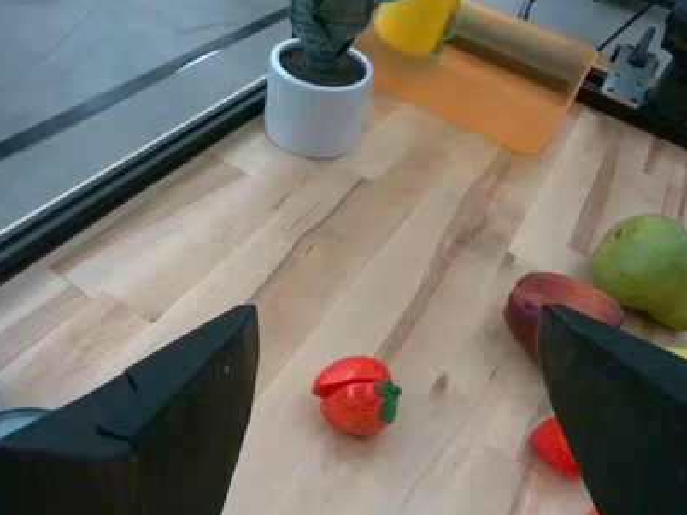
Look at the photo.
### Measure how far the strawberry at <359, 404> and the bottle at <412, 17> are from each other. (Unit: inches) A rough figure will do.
I get 17 in.

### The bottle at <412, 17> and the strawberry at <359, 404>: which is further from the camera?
The bottle, I'd say.

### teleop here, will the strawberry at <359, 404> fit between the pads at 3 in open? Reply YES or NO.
YES

